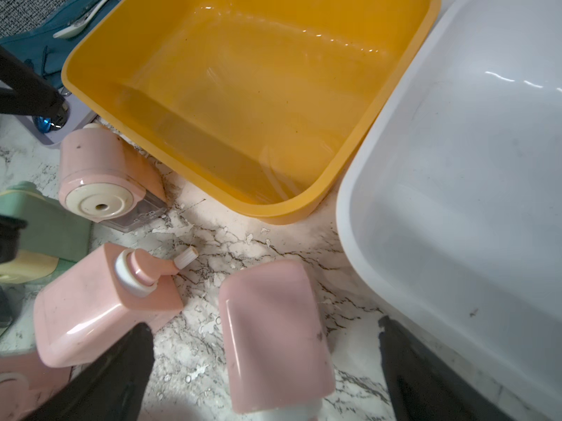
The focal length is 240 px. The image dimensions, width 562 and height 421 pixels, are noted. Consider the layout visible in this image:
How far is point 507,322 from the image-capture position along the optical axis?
0.177m

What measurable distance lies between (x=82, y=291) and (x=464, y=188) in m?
0.299

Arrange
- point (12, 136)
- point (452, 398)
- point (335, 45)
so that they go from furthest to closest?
point (12, 136) > point (335, 45) > point (452, 398)

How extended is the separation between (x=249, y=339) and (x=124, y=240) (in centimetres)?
20.4

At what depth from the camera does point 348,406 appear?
0.574ft

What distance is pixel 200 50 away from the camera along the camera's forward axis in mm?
336

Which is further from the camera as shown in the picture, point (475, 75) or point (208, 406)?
point (475, 75)

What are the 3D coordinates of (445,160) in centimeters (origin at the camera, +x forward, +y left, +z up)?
(21.8, -14.4, 4.2)

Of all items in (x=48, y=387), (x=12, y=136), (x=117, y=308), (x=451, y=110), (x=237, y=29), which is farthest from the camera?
(x=12, y=136)

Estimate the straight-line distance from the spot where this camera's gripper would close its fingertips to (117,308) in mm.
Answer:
110

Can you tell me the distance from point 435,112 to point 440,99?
15mm

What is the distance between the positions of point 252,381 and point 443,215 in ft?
0.614

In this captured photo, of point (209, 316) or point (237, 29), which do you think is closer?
point (209, 316)

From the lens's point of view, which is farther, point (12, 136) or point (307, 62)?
point (12, 136)

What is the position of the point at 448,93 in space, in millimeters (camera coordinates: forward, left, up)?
(237, -162, 107)

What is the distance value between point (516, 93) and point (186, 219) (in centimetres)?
32.9

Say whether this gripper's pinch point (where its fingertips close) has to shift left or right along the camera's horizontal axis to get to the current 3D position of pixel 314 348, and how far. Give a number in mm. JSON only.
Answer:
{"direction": "right", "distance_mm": 23}

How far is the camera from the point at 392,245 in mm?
204

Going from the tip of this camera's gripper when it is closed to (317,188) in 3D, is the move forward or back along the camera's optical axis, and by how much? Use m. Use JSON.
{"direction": "forward", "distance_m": 0.054}

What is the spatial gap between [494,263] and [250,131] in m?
0.245

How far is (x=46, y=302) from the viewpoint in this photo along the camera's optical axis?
15.0 cm

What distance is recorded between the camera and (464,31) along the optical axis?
0.202 m

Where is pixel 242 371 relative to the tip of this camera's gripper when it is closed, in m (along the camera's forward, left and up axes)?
(0.029, 0.015, -0.031)

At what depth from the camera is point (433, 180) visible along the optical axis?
214 millimetres

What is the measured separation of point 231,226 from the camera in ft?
0.763

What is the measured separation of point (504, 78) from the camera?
0.732 ft

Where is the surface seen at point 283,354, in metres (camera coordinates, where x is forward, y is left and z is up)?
(0.126, -0.001, -0.070)
